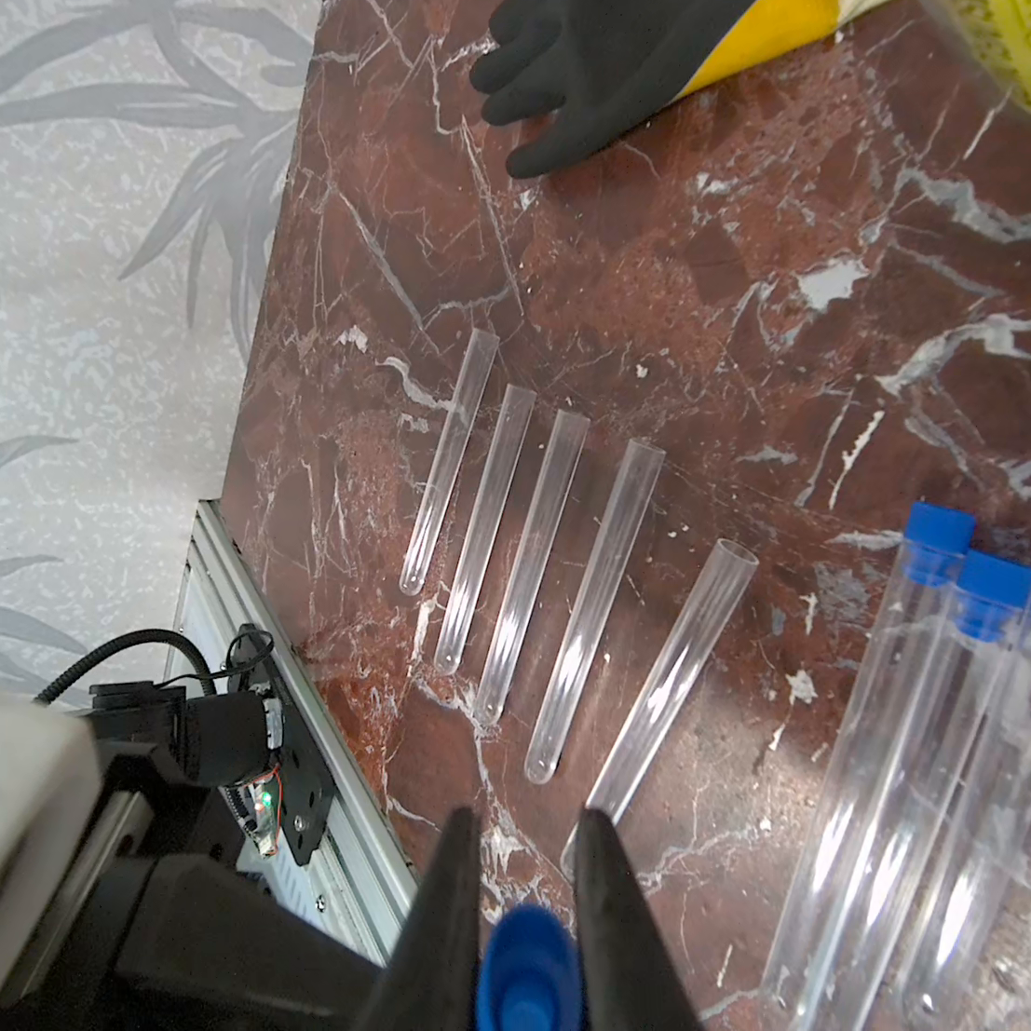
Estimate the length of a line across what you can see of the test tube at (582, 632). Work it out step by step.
Actual span ~ 15.6 cm
Edges: (531, 781), (648, 443)
Span in pixels = sqrt((648 - 531)**2 + (781 - 443)**2) = 358 px
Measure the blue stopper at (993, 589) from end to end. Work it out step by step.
Actual span ~ 2.0 cm
Edges: (977, 638), (1003, 560)
Span in pixels = sqrt((1003 - 977)**2 + (638 - 560)**2) = 82 px
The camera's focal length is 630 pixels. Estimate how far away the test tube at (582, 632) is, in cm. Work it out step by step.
Distance from the camera = focal length * actual span / span in pixels = 630 * 15.6 / 358 = 27.5 cm
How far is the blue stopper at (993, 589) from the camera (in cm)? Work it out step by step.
Distance from the camera = focal length * actual span / span in pixels = 630 * 2.0 / 82 = 15.4 cm
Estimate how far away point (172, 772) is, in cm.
15.1
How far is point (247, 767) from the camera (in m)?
0.47
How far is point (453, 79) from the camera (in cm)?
38.6
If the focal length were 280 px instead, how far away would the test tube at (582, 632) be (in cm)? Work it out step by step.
Distance from the camera = focal length * actual span / span in pixels = 280 * 15.6 / 358 = 12.2 cm
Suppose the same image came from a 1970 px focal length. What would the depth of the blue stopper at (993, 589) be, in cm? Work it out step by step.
Distance from the camera = focal length * actual span / span in pixels = 1970 * 2.0 / 82 = 48.0 cm
